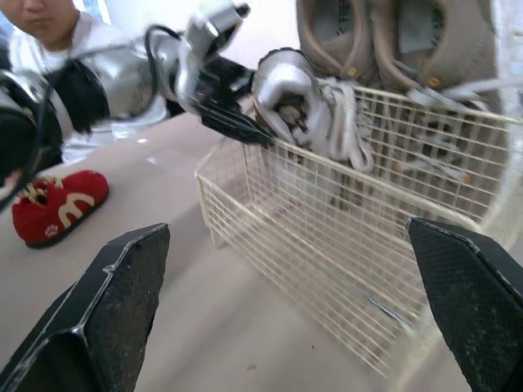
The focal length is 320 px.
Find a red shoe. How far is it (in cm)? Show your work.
Pixel: (53, 204)
Edge pixels: (19, 235), (91, 171)
Size in pixels = sqrt((91 - 19)**2 + (235 - 171)**2) = 96 px
True size ~ 13.5 cm
Depth = focal length * true size / size in pixels = 320 * 13.5 / 96 = 45.0 cm
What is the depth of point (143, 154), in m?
0.628
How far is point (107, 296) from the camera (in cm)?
6.2
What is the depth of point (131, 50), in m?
0.322
